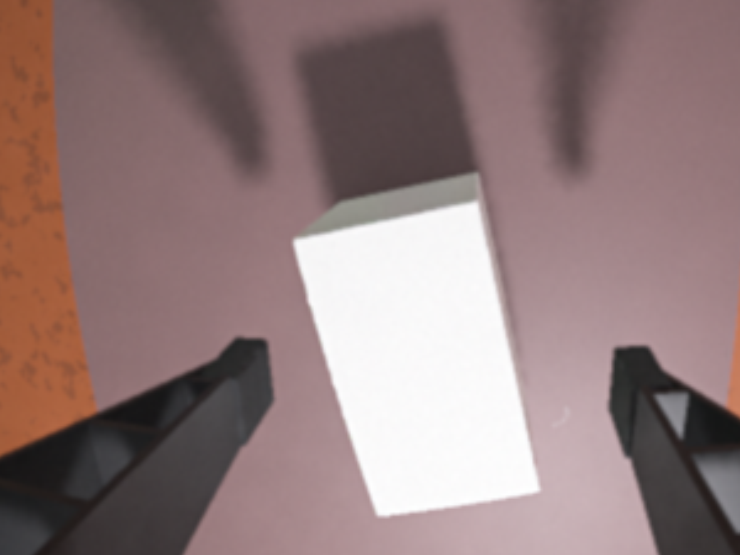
depth of the block at (x=420, y=344):
13.9 centimeters
depth of point (x=188, y=136):
18.6 centimeters
depth of point (x=677, y=262):
17.2 centimeters
